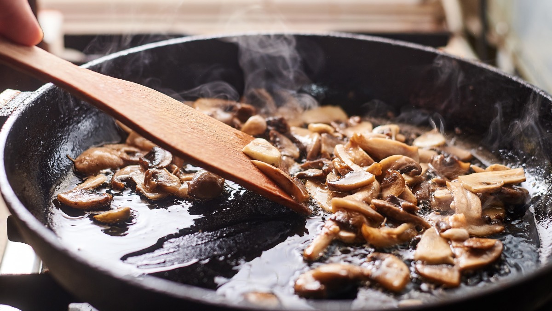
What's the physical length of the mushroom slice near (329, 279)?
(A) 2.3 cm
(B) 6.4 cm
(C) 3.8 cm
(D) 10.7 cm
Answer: (C)
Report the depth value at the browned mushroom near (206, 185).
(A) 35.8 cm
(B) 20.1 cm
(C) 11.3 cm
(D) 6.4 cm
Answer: (A)
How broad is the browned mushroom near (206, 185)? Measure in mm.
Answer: 22 mm
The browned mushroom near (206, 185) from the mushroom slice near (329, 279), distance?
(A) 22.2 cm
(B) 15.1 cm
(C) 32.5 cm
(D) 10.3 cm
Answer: (D)
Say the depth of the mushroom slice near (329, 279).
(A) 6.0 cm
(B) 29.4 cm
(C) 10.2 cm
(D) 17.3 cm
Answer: (B)
